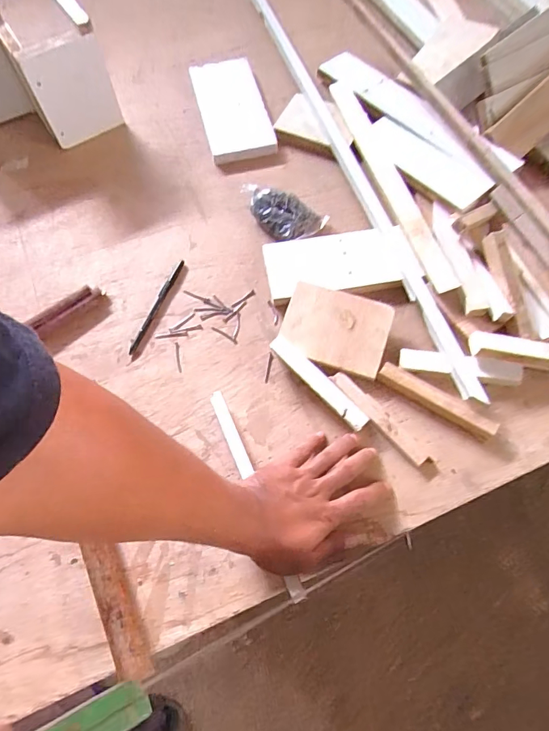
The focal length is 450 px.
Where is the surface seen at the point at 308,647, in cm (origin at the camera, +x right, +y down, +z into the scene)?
(7.8, 64.1, 102.0)

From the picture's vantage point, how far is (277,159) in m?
0.676

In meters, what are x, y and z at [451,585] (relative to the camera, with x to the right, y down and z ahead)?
(0.418, 0.520, 1.062)

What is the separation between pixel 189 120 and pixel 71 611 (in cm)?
69.0

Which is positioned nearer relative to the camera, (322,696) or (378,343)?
(378,343)

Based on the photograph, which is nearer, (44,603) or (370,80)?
(44,603)

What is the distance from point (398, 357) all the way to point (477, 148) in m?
0.311

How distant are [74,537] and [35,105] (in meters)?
0.660

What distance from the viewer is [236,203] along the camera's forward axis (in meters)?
0.643

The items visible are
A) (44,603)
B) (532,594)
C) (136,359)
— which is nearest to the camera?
(44,603)

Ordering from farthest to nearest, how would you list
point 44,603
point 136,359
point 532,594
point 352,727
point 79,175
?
point 532,594 > point 352,727 > point 79,175 > point 136,359 > point 44,603

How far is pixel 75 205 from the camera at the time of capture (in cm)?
64.8

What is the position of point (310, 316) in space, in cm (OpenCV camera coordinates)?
(4.3, -5.9, 54.1)

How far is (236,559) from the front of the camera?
1.519 feet

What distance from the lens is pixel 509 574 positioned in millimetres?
1075

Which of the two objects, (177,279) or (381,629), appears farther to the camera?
(381,629)

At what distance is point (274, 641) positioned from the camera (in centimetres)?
102.4

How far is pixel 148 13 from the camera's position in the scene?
894 mm

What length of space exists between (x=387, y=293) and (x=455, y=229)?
114 millimetres

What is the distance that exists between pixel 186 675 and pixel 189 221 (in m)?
0.965

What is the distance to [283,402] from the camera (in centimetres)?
53.1

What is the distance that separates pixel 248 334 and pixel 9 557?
13.87 inches

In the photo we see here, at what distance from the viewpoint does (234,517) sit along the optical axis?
0.365 meters
